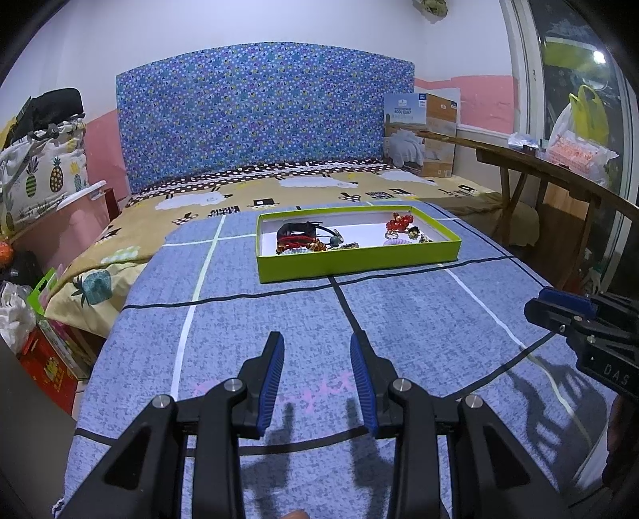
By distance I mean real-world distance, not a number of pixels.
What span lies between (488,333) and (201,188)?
120.7cm

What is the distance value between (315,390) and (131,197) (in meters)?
1.551

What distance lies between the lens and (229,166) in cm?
128.6

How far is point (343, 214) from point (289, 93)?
48.50 inches

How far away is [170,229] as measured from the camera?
596 millimetres

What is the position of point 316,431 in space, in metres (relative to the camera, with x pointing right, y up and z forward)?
(0.000, -0.099, 0.133)

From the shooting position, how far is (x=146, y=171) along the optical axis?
1110 millimetres

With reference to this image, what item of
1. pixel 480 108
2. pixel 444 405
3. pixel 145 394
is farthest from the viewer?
pixel 480 108

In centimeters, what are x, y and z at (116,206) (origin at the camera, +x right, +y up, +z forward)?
(-112.2, 38.2, 100.3)

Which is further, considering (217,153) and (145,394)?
(217,153)

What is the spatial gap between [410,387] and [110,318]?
2.217 ft

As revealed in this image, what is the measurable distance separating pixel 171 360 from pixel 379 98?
1764 millimetres

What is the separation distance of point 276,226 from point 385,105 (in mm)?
1456

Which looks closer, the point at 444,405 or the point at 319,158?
the point at 444,405

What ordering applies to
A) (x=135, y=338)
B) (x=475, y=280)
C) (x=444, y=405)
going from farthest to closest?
(x=475, y=280) → (x=135, y=338) → (x=444, y=405)

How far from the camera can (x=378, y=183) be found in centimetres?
103.9

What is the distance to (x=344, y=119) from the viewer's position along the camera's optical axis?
1331 mm

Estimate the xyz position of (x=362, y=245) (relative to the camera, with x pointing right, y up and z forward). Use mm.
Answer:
(66, 42, 350)

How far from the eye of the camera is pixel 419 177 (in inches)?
48.69

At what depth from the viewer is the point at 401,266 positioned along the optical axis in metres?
0.301

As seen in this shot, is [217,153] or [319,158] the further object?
[319,158]

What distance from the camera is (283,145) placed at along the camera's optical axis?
1.323 m

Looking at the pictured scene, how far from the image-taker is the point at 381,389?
7.4 cm
